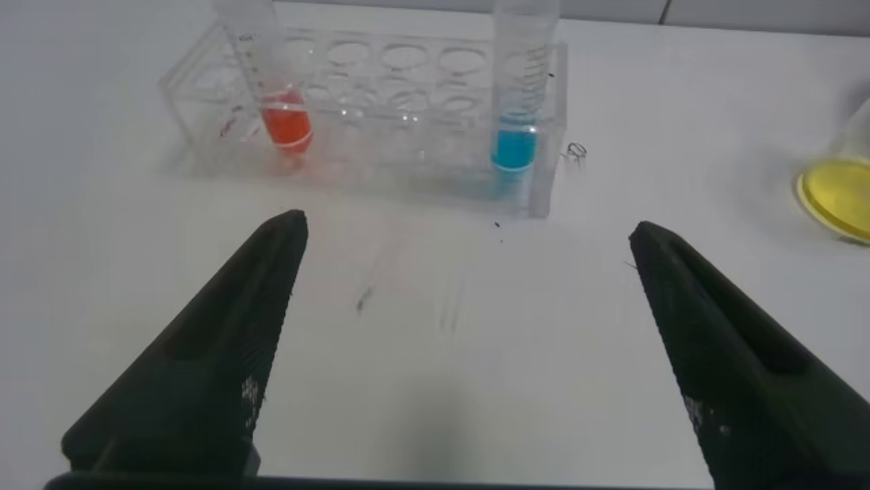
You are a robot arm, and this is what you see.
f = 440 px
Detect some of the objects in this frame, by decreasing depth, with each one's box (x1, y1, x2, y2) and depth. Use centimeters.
- container with yellow liquid: [797, 101, 870, 245]; 28.4 cm
- tube with red liquid: [212, 0, 313, 155]; 22.9 cm
- tube with blue liquid: [491, 0, 560, 172]; 20.3 cm

